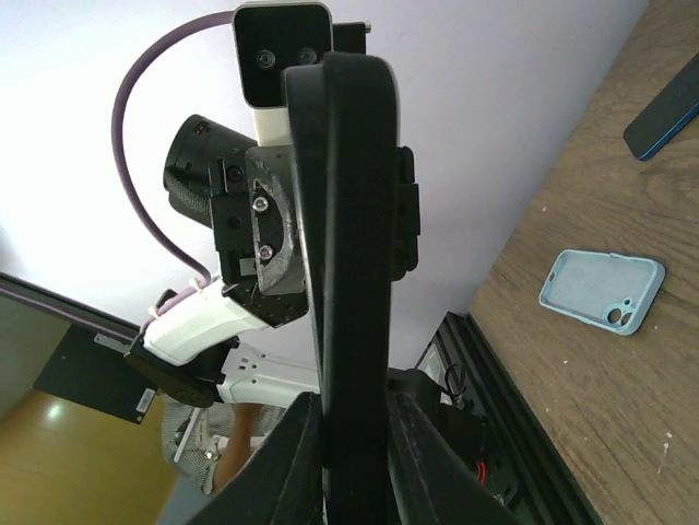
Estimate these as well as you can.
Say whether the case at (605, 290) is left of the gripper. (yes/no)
No
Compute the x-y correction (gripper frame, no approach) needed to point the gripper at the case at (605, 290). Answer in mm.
264 mm to the right, 142 mm down
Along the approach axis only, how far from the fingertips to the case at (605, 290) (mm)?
319 mm
